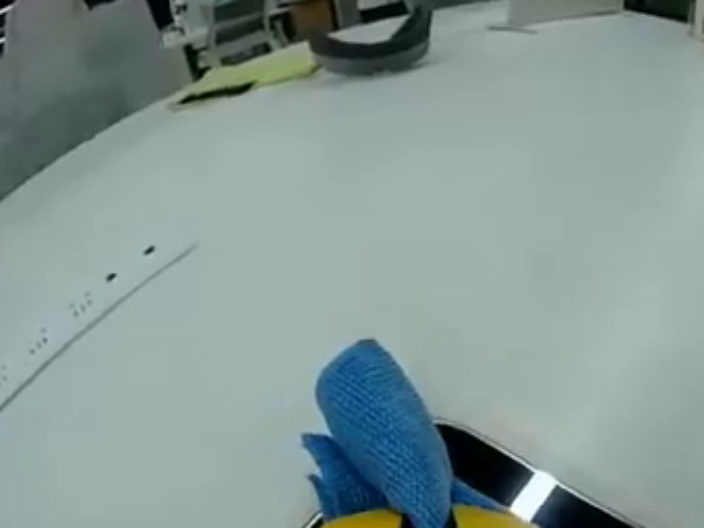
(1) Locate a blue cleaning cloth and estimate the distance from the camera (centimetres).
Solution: (379, 433), 10.9 centimetres
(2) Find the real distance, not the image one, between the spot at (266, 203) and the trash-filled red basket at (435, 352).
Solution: not in view
